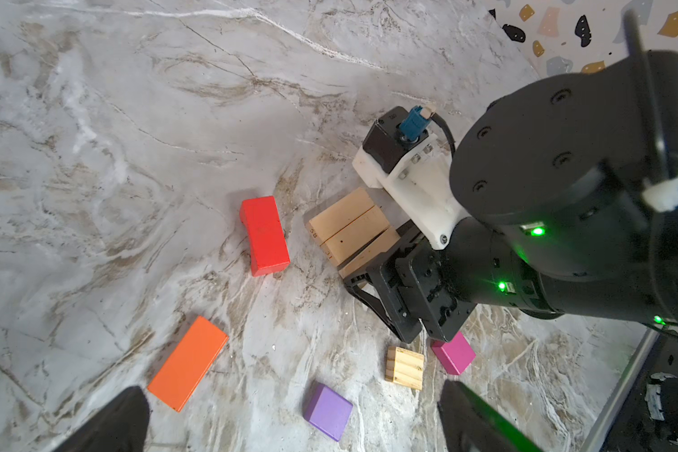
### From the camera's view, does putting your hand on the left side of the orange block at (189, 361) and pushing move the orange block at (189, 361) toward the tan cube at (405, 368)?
Yes.

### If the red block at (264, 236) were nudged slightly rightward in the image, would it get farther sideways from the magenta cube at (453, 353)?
No.

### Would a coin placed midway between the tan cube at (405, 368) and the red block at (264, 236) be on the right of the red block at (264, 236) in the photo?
Yes.

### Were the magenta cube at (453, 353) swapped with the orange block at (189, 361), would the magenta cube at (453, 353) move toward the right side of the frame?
No.

